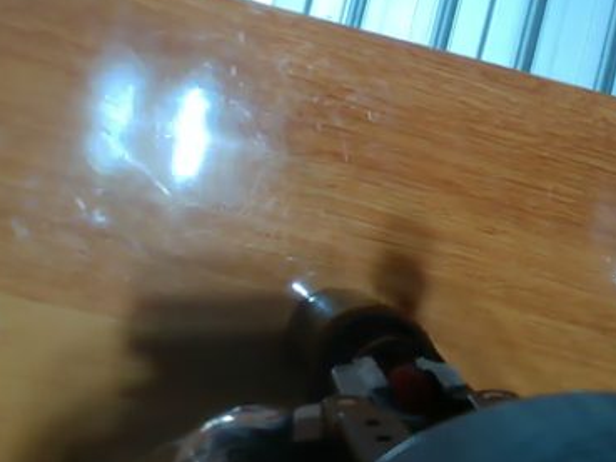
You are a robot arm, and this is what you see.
Relative to the camera, the point at <591, 107> sits at a depth of 0.395 metres.
Going straight from the point at <251, 236> to the point at <151, 160> covers 0.060 metres.
Relative to the camera, the point at <251, 236> sits at a depth of 0.366 metres.
The z-distance from the camera to the point at <433, 62> is 0.379 metres.
The point at <9, 105> appears at a camera distance of 0.343 metres.
The camera sees the point at <2, 74> at a depth of 0.342 metres.
